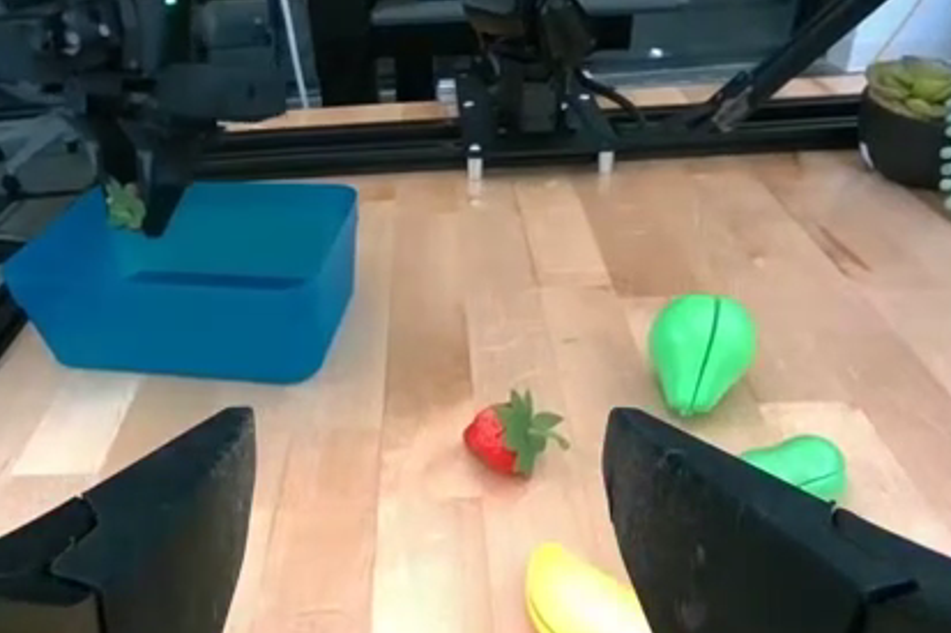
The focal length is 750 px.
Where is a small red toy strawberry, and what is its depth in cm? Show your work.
Location: (510, 431)
Edges: (482, 461), (547, 412)
Span in the image = sqrt((547 - 482)**2 + (461 - 412)**2) = 81 px
True span ~ 3.7 cm
Distance from the camera = focal length * true span / span in the image = 750 * 3.7 / 81 = 34.3 cm
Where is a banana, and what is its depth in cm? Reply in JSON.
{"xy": [586, 615], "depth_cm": 25.6}
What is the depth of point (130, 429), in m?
0.40
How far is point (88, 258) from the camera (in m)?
0.48
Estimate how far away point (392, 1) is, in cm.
88.3
